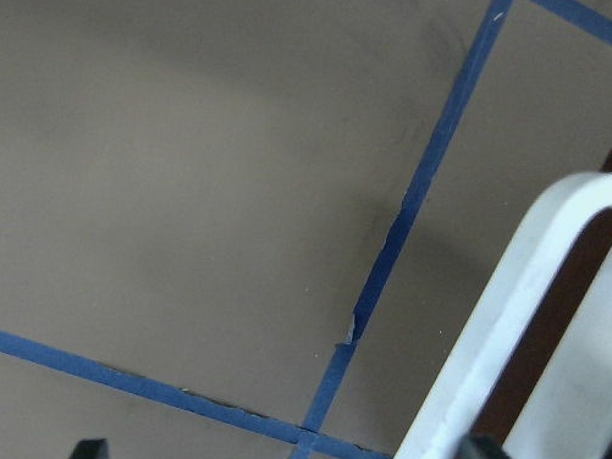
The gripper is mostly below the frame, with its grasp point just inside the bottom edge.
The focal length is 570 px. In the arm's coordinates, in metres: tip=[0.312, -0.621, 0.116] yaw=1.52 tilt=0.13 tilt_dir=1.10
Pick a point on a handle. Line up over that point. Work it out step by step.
Handle: at (508, 350)
Spot straight below the gripper: (233, 323)
Error right in the image ~ 0.051 m
Error up in the image ~ 0.035 m, after correcting for the viewing angle (in raw pixels, the point is below the landing spot)
Image right, in the arm's axes = (cos(yaw), sin(yaw)) = (cos(1.52), sin(1.52)) = (0.051, 0.999)
Image up, in the arm's axes = (-sin(yaw), cos(yaw)) = (-0.999, 0.051)
Move = error right * image right + error up * image up = 0.051 * (0.051, 0.999) + 0.035 * (-0.999, 0.051) = (-0.032, 0.053) m
Target = tip + move = (0.312, -0.621) + (-0.032, 0.053) = (0.280, -0.568) m
Length of the move = sqrt((-0.032)**2 + 0.053**2) = 0.062 m
Lined up to begin with (within 0.02 m)? 0.062 >= 0.02, so no
